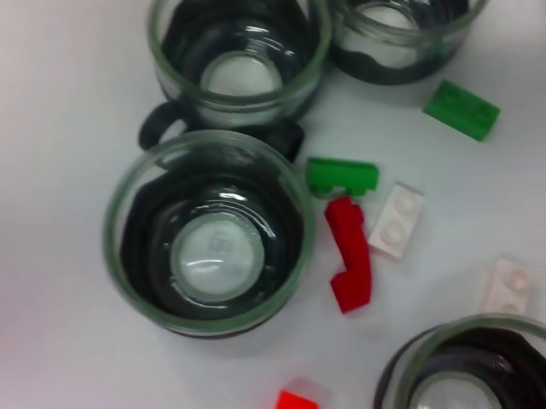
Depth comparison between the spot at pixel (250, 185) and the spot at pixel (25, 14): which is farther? the spot at pixel (25, 14)
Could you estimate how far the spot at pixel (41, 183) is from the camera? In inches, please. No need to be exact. approx. 9 in
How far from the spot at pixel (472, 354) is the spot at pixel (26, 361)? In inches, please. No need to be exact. approx. 7 in
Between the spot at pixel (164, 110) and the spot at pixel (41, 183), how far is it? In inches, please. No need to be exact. approx. 3 in
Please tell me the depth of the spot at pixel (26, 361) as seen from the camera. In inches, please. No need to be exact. approx. 8 in
